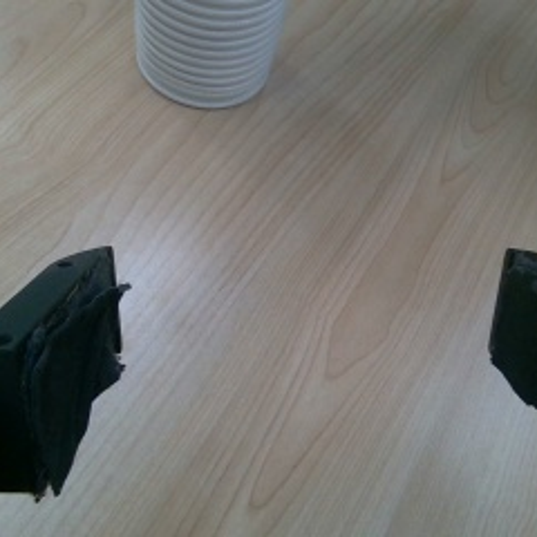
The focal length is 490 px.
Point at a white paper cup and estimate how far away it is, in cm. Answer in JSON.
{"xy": [206, 39], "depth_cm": 21.2}
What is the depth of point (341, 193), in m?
0.241
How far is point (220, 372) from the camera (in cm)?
19.2
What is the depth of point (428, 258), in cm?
23.2
